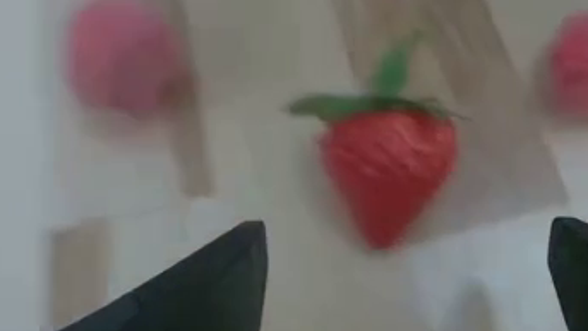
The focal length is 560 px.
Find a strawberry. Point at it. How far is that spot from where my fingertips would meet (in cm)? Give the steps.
Where the fingertips would meet: at (410, 237), depth ≈ 10.9 cm
Strawberry: at (386, 143), depth ≈ 12.3 cm
Forward = object depth − fingertip depth = 12.3 − 10.9 = 1.4 cm
Right of the fingertips ≈ -0.4 cm
Down from the fingertips ≈ -1.8 cm
Straight-line distance = √(forward² + right² + down²) = √(1.4² + (-0.4)² + (-1.8)²) = 2.3 cm
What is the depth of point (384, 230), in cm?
13.3
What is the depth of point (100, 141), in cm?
15.2
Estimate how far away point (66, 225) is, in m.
0.143
